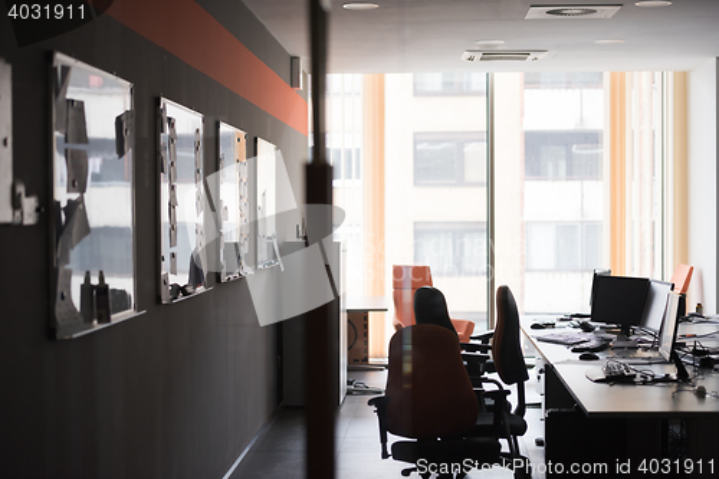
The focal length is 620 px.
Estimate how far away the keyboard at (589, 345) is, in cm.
364.5
